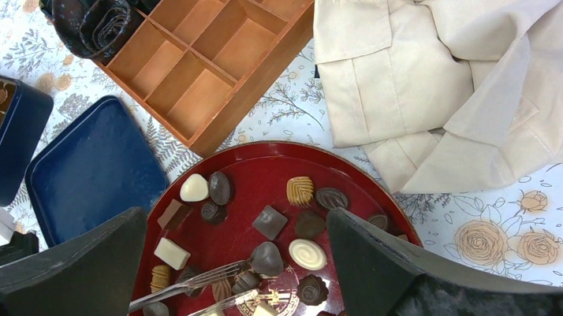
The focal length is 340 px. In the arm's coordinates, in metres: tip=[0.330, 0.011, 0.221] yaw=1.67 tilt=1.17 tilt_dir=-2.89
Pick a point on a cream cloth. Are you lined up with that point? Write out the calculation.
Cream cloth: at (442, 53)
Going straight down, the gripper lands at: (306, 243)
Error right in the image ≈ 0.133 m
Error up in the image ≈ 0.159 m
Image right, in the arm's axes = (cos(yaw), sin(yaw)) = (cos(1.67), sin(1.67)) = (-0.099, 0.995)
Image up, in the arm's axes = (-sin(yaw), cos(yaw)) = (-0.995, -0.099)
Move = error right × image right + error up × image up = 0.133 × (-0.099, 0.995) + 0.159 × (-0.995, -0.099) = (-0.171, 0.117) m
Goal = tip + move = (0.330, 0.011) + (-0.171, 0.117) = (0.159, 0.128) m
Length of the move = √((-0.171)² + 0.117²) = 0.207 m
Lined up (within 0.02 m)? 0.207 ≥ 0.02, so no
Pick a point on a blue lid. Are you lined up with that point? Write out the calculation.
Blue lid: at (94, 173)
Going straight down, the gripper lands at: (306, 243)
Error right in the image ≈ -0.281 m
Error up in the image ≈ 0.099 m
Image right, in the arm's axes = (cos(yaw), sin(yaw)) = (cos(1.67), sin(1.67)) = (-0.099, 0.995)
Image up, in the arm's axes = (-sin(yaw), cos(yaw)) = (-0.995, -0.099)
Move = error right × image right + error up × image up = -0.281 × (-0.099, 0.995) + 0.099 × (-0.995, -0.099) = (-0.071, -0.289) m
Goal = tip + move = (0.330, 0.011) + (-0.071, -0.289) = (0.259, -0.278) m
Length of the move = √((-0.071)² + (-0.289)²) = 0.298 m
Lined up (within 0.02 m)? 0.298 ≥ 0.02, so no
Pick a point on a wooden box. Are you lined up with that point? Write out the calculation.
Wooden box: at (210, 49)
Going straight down, the gripper lands at: (306, 243)
Error right in the image ≈ -0.104 m
Error up in the image ≈ 0.237 m
Image right, in the arm's axes = (cos(yaw), sin(yaw)) = (cos(1.67), sin(1.67)) = (-0.099, 0.995)
Image up, in the arm's axes = (-sin(yaw), cos(yaw)) = (-0.995, -0.099)
Move = error right × image right + error up × image up = -0.104 × (-0.099, 0.995) + 0.237 × (-0.995, -0.099) = (-0.226, -0.127) m
Goal = tip + move = (0.330, 0.011) + (-0.226, -0.127) = (0.104, -0.116) m
Length of the move = √((-0.226)² + (-0.127)²) = 0.259 m
Lined up (within 0.02 m)? 0.259 ≥ 0.02, so no
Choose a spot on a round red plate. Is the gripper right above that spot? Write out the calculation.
Round red plate: at (259, 165)
Going straight down, the gripper lands at: (306, 243)
Error right in the image ≈ -0.049 m
Error up in the image ≈ 0.085 m
Image right, in the arm's axes = (cos(yaw), sin(yaw)) = (cos(1.67), sin(1.67)) = (-0.099, 0.995)
Image up, in the arm's axes = (-sin(yaw), cos(yaw)) = (-0.995, -0.099)
Move = error right × image right + error up × image up = -0.049 × (-0.099, 0.995) + 0.085 × (-0.995, -0.099) = (-0.080, -0.057) m
Goal = tip + move = (0.330, 0.011) + (-0.080, -0.057) = (0.250, -0.046) m
Length of the move = √((-0.080)² + (-0.057)²) = 0.098 m
Lined up (within 0.02 m)? 0.098 ≥ 0.02, so no
